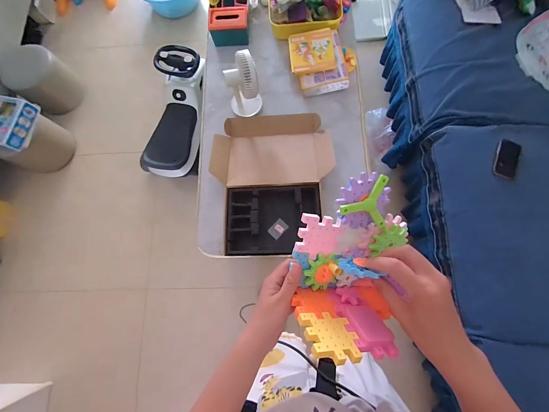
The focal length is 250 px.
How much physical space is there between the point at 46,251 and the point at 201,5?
189.9cm

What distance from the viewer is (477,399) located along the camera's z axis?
241 mm

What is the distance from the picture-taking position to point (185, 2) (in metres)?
1.715

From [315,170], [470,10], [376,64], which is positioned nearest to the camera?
[315,170]

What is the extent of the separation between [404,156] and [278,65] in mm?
749

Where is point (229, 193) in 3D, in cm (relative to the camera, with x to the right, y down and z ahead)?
(-17.0, -4.7, 93.7)

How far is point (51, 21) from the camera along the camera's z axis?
1.814m

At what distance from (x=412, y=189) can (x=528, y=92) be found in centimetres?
58.1

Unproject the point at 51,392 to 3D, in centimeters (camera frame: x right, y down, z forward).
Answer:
(-112.3, 93.9, 124.8)

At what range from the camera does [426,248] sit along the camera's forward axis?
1.065 meters

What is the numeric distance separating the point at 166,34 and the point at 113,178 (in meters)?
1.163

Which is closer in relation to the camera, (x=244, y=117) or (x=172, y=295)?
(x=244, y=117)

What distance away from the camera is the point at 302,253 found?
34.4 cm

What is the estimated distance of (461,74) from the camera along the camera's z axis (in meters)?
1.044

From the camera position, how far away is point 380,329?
1.015ft

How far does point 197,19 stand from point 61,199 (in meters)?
1.544

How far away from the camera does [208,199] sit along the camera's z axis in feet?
3.383

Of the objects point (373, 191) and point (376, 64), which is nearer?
point (373, 191)

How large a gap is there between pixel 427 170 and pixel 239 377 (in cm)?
110.5

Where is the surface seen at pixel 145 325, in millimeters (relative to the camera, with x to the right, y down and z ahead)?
(-671, 621, 1285)

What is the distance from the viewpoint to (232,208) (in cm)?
93.1

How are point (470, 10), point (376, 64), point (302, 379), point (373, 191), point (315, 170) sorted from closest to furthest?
point (373, 191) → point (302, 379) → point (315, 170) → point (470, 10) → point (376, 64)
